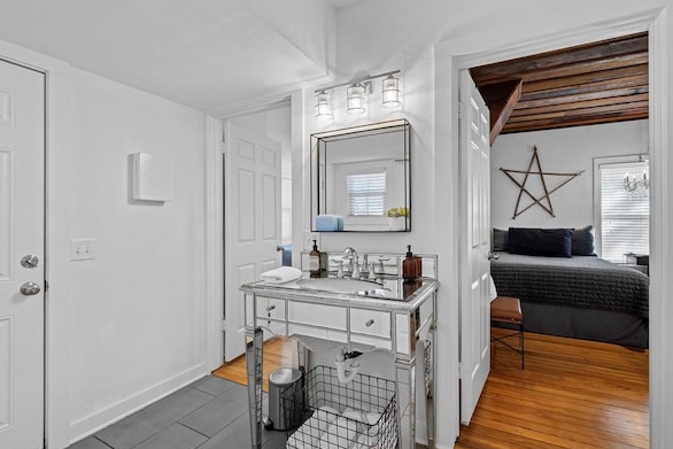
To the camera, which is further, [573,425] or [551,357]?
[551,357]

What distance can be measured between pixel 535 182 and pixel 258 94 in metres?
4.43

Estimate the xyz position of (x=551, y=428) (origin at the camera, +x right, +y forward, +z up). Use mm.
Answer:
(1227, 1999, -1163)

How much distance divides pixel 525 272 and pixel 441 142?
7.77 ft

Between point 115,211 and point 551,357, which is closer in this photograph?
point 115,211

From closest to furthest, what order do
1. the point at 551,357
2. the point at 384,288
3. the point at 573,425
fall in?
the point at 384,288, the point at 573,425, the point at 551,357

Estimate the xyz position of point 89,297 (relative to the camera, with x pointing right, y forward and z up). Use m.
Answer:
(-1.41, 2.05, -0.42)

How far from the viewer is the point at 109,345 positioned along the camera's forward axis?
7.04ft

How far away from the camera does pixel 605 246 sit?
485 cm

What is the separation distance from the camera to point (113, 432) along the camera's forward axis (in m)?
2.03

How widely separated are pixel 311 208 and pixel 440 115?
94cm

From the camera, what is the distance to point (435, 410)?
1.88m

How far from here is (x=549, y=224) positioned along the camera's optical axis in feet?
16.7

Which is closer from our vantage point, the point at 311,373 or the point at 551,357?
the point at 311,373

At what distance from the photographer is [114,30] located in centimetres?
160

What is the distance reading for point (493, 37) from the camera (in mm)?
1728

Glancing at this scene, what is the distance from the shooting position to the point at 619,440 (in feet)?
6.19

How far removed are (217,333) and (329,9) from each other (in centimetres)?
246

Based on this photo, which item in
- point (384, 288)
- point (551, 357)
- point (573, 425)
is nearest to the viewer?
point (384, 288)

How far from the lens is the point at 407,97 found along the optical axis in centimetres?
197

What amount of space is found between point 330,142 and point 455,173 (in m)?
0.77

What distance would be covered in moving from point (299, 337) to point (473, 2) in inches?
74.5

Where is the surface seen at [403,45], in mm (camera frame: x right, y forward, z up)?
(383, 1991, 1016)
